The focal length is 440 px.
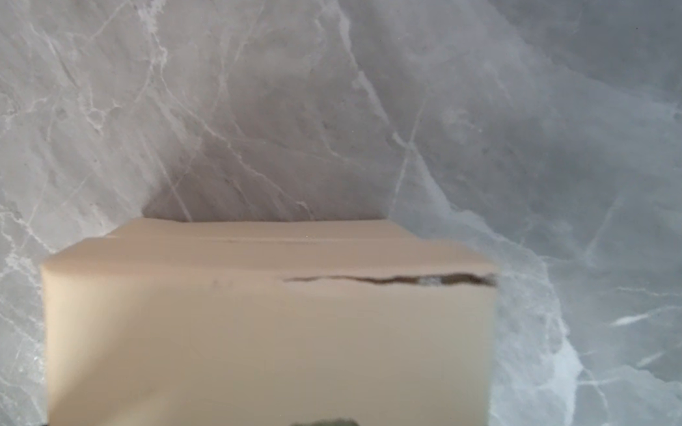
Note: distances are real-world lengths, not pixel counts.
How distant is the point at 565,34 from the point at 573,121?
0.03 m

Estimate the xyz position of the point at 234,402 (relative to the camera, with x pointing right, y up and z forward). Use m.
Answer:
(-0.020, -0.033, 0.080)

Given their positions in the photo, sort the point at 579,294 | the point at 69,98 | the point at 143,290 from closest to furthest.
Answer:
1. the point at 143,290
2. the point at 69,98
3. the point at 579,294

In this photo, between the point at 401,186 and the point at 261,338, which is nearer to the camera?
the point at 261,338

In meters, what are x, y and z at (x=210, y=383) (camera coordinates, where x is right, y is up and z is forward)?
(-0.025, -0.030, 0.079)

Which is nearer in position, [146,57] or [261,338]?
[261,338]

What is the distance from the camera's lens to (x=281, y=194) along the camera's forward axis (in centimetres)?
14.4

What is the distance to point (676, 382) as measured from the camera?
176mm

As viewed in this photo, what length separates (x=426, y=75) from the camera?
14.6 cm

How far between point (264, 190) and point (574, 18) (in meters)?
0.11

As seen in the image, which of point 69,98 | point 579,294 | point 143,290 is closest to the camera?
point 143,290

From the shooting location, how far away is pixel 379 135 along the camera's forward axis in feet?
0.48

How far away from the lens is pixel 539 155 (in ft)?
0.51

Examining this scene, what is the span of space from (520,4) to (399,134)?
5.2cm

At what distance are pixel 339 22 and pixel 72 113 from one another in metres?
0.09

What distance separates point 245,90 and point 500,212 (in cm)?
9.2

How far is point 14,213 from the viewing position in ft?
0.43

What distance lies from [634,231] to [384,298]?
121 millimetres

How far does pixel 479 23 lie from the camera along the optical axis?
0.15 m

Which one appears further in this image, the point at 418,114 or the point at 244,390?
the point at 418,114

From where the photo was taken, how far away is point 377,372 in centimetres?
8.3

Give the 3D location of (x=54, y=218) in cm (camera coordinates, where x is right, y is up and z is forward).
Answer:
(-9.7, -0.2, 13.3)

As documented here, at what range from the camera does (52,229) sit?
13.3 cm
